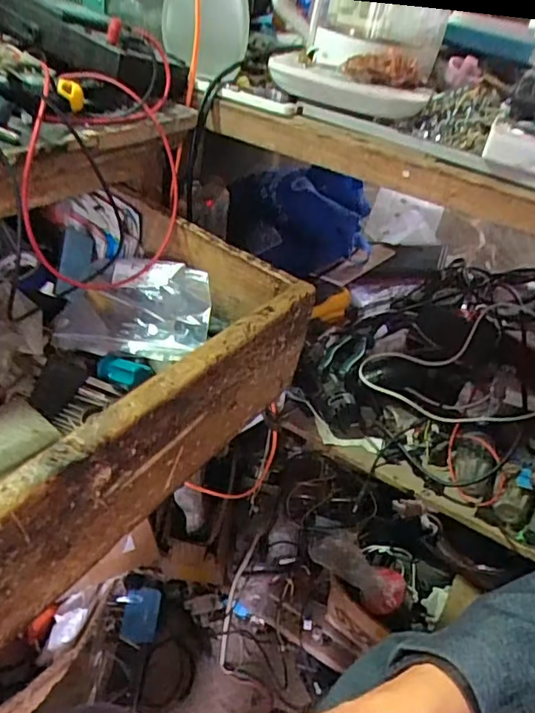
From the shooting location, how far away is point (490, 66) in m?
0.625

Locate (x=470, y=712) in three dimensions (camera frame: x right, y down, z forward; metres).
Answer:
(0.097, 0.170, 0.271)

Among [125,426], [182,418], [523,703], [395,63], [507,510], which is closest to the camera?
[523,703]

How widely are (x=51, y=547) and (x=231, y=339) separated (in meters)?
0.185

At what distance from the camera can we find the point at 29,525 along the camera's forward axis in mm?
314

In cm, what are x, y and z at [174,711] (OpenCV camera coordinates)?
(-14.4, 55.2, 88.3)

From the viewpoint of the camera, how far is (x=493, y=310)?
846mm

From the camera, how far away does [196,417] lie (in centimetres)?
42.7

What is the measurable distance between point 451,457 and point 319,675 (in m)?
0.449

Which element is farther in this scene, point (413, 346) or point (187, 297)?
point (413, 346)

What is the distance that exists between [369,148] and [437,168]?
0.066 metres

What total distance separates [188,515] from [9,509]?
2.003 ft

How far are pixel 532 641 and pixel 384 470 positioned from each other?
1.449 feet

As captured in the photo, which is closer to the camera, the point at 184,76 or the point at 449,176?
the point at 449,176

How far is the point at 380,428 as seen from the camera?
77.9cm

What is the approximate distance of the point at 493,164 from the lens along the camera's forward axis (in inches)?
19.59

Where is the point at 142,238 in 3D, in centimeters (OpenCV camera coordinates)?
(-12.9, -12.1, 58.5)

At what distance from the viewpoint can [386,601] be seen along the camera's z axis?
2.559 feet

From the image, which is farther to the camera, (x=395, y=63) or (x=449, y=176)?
(x=395, y=63)

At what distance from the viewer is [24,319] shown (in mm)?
501

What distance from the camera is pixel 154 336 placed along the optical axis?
0.510 metres

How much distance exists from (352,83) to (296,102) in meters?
0.057

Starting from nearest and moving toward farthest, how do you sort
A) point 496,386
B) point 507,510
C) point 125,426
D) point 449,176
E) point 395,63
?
point 125,426, point 449,176, point 395,63, point 507,510, point 496,386
